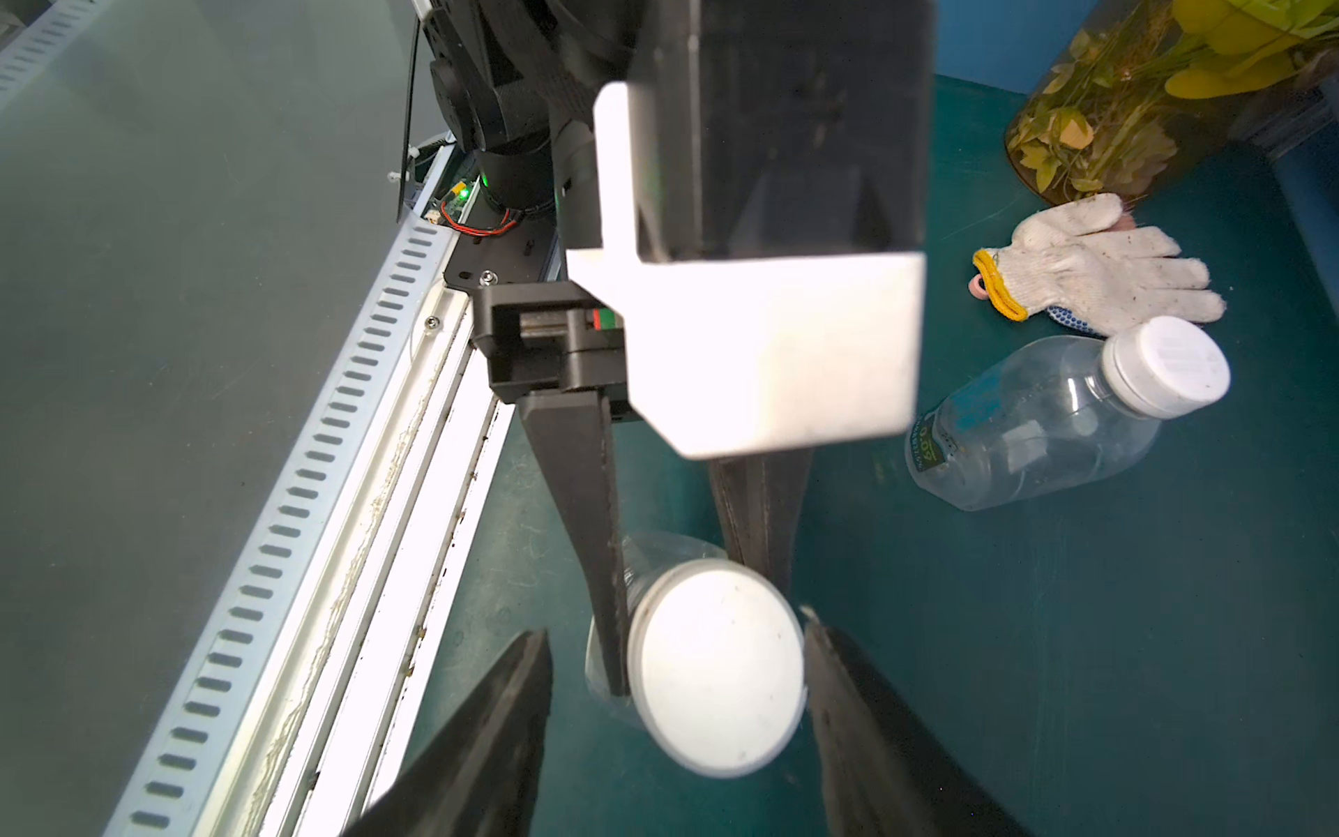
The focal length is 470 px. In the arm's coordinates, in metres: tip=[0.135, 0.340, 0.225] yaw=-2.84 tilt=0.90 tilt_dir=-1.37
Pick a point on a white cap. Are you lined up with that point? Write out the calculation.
White cap: pixel (716, 674)
Going straight down, the gripper lands at: (667, 656)
Offset right in the picture: about 0.011 m
Offset up in the picture: about -0.003 m
Picture right, in the arm's axes = (cos(yaw), sin(yaw)) = (cos(-2.84), sin(-2.84)) = (-0.955, -0.297)
Picture up, in the arm's axes = (-sin(yaw), cos(yaw)) = (0.297, -0.955)
Move = offset right * picture right + offset up * picture up = 0.011 * (-0.955, -0.297) + (-0.003) * (0.297, -0.955) = (-0.011, 0.000) m
New position = tip + move = (0.135, 0.340) + (-0.011, 0.000) = (0.124, 0.340) m
Distance to move = sqrt((-0.011)^2 + 0.000^2) = 0.011 m
Lined up (within 0.02 m)? 0.011 < 0.02, so yes
